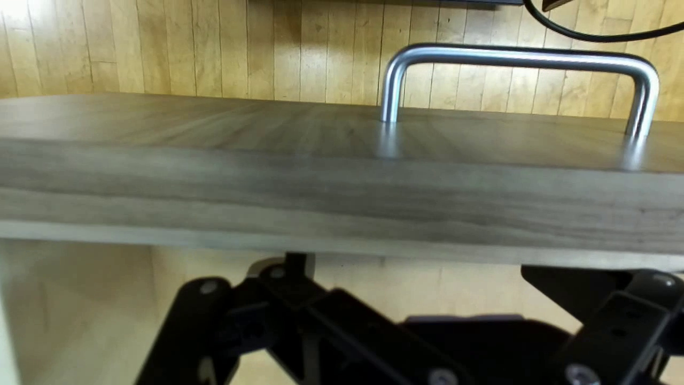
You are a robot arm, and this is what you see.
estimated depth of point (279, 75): 0.865 m
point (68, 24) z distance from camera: 0.843 m
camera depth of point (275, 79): 0.868 m
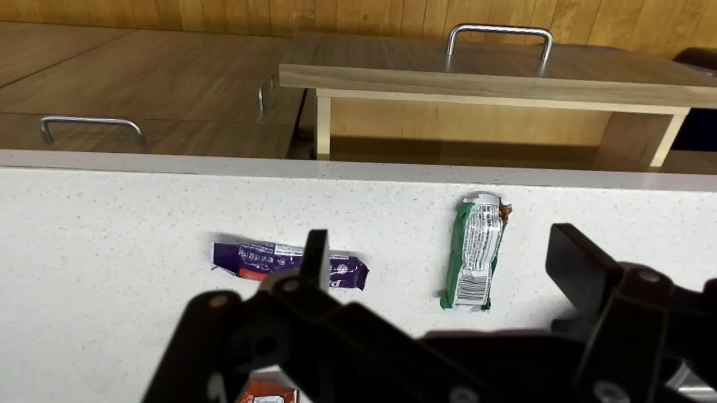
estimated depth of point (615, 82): 0.372 m
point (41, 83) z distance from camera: 0.619 m
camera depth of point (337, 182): 0.361 m
